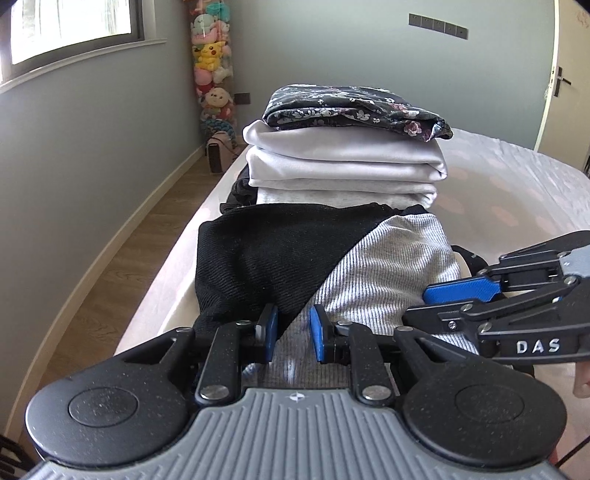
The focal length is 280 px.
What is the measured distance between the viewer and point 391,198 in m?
0.347

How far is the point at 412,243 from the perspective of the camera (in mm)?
194

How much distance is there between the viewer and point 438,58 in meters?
1.313

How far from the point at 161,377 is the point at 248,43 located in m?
1.988

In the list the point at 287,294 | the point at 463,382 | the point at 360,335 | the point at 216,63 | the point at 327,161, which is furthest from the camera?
the point at 216,63

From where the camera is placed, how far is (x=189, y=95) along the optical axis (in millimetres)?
1510

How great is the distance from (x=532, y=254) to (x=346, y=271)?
5.37 inches

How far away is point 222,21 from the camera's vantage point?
1249 mm

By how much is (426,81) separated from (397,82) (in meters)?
0.202

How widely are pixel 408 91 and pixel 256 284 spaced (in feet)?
6.152

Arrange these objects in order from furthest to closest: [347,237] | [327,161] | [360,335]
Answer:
[327,161] → [347,237] → [360,335]

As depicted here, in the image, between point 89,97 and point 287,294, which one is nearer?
point 287,294

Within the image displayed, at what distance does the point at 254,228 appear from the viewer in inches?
7.59

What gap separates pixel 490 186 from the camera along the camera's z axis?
1.897 feet

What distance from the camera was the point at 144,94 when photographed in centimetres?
110.9

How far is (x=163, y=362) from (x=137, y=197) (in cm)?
143.0

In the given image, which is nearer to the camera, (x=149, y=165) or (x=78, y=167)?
(x=78, y=167)

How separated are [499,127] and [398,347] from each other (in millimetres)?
2200

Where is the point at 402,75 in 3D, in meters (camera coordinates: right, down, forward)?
(0.696, -1.113, 1.453)

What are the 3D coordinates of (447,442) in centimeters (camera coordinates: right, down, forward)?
(3.1, 4.1, 3.9)

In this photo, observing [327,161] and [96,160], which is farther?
[96,160]

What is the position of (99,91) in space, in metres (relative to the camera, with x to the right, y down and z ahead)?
(-0.844, -0.661, 0.808)

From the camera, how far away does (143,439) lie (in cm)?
4.0
